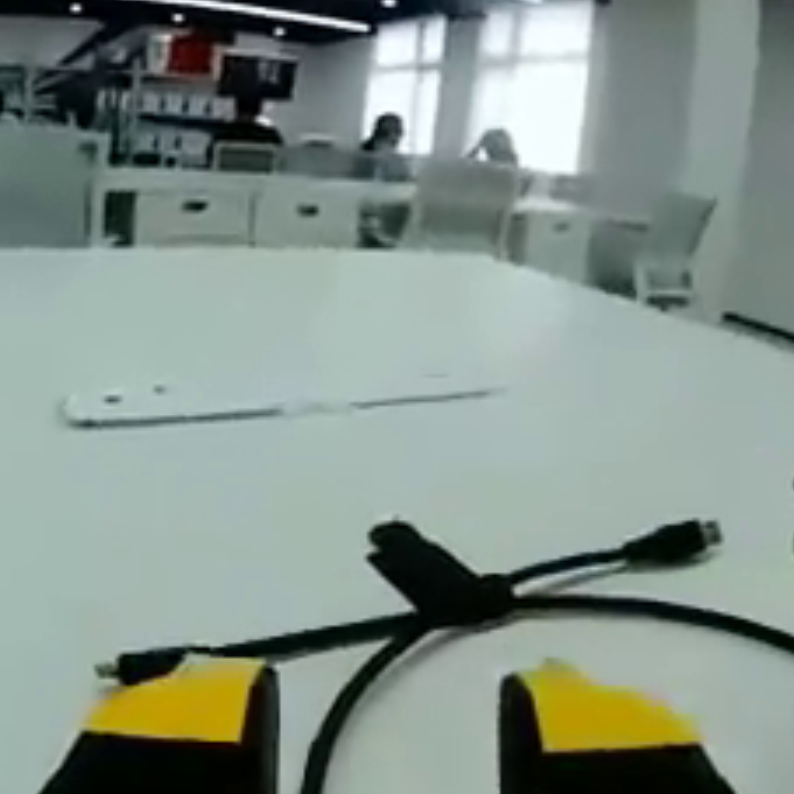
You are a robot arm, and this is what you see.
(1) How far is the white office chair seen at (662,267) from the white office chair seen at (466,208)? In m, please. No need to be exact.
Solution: 1.28 metres
